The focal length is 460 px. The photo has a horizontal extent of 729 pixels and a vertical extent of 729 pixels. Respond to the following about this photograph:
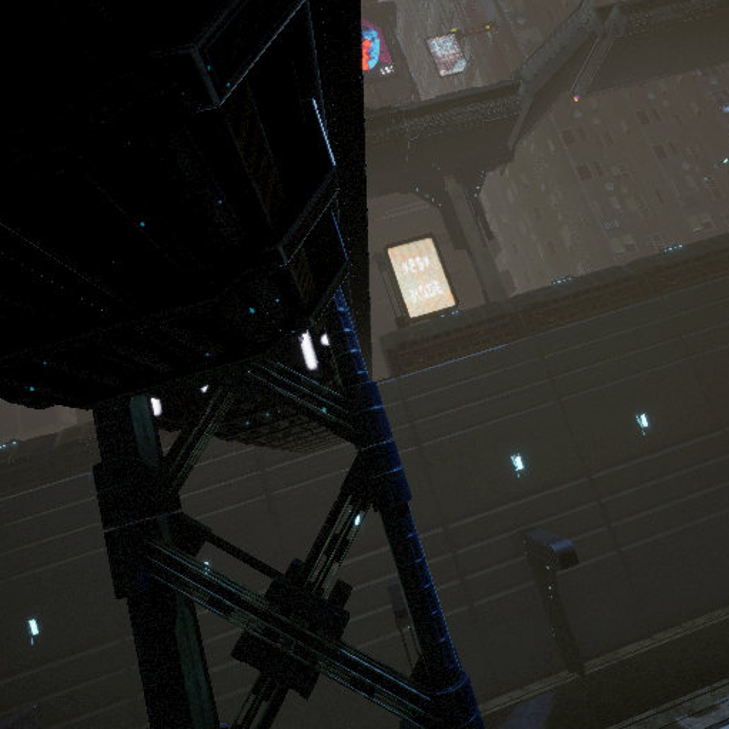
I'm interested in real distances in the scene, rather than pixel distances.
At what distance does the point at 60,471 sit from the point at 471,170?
23.5m

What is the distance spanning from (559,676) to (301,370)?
16.4 m

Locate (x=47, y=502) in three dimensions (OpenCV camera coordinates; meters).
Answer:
(-11.49, 5.06, 17.61)

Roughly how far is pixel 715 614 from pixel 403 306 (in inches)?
664

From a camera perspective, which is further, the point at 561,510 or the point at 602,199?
the point at 602,199

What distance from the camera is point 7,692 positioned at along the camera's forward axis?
1629 cm

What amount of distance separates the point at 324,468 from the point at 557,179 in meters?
28.2

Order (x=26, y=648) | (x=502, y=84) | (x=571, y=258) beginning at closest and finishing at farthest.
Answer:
(x=26, y=648) < (x=502, y=84) < (x=571, y=258)

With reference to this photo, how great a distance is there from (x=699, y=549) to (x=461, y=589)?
9407 mm

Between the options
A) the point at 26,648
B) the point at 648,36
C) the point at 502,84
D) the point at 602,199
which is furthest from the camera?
the point at 602,199

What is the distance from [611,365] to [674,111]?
1132 inches

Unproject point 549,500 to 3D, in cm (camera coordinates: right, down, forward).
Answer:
(717, 520, 1706)

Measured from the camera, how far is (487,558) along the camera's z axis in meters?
16.7

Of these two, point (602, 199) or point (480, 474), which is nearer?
point (480, 474)

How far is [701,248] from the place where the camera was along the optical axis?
1988cm

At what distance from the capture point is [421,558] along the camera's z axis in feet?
14.9

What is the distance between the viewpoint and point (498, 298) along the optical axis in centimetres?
2203

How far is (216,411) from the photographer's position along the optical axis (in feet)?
18.9

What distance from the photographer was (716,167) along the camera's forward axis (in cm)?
3206

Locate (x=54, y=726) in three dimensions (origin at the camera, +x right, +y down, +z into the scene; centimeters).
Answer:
(-1026, 1210, 1607)

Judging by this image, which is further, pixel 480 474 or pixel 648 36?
pixel 648 36

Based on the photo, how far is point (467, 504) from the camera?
17.3 metres

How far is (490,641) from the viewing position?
16.3 m
